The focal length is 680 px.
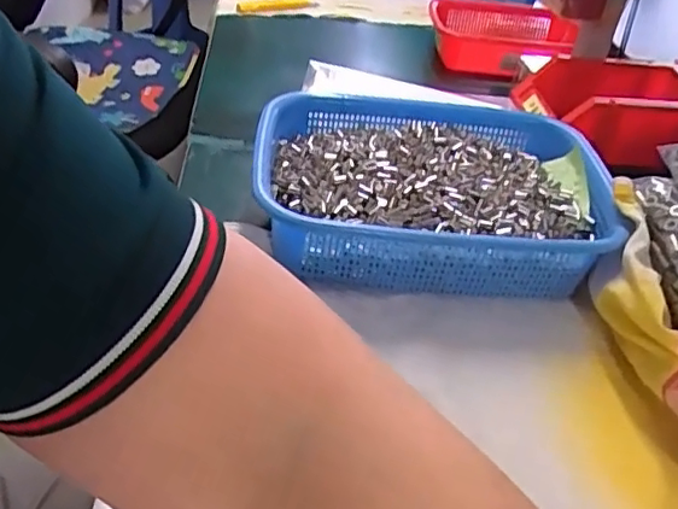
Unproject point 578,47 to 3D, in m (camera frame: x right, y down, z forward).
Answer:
(0.301, -0.260, 0.849)

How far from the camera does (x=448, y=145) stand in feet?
1.959

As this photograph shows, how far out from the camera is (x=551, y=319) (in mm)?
522

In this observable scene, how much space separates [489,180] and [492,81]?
1.226 feet

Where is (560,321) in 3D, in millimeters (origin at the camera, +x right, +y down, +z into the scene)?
(170, 51, 518)

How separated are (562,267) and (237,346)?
1.234ft

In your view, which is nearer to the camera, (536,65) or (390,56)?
(536,65)

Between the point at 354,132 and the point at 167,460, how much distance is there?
1.592 feet

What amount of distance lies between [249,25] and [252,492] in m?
1.095

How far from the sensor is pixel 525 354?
494 millimetres

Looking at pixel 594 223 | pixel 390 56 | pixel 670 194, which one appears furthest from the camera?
pixel 390 56

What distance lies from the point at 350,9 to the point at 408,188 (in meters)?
0.612

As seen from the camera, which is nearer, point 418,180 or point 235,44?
point 418,180

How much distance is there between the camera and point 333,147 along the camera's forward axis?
584 mm

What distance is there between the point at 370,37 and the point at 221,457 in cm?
94.9

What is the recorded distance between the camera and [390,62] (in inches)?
39.68

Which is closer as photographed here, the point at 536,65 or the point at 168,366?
the point at 168,366

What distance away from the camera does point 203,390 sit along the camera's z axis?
17.4cm

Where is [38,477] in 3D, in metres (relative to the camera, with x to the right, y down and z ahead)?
(-0.231, 0.171, 0.517)

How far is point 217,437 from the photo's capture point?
0.570 feet

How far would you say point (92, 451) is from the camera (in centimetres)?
18.9

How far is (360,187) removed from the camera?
0.530 metres

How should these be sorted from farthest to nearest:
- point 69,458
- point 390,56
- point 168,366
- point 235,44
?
point 235,44
point 390,56
point 69,458
point 168,366
